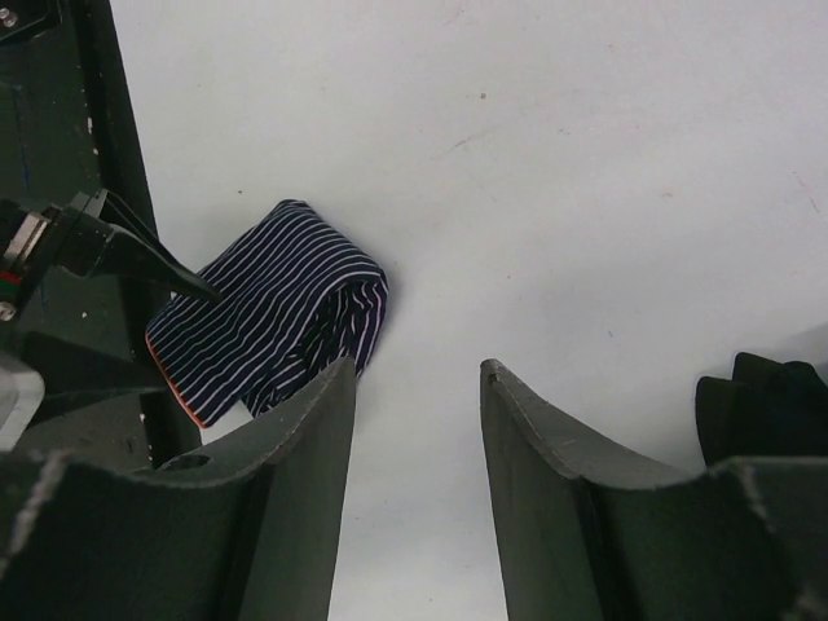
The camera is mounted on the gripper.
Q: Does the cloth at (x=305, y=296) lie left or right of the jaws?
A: Left
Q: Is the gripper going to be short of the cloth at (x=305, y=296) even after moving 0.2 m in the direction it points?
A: No
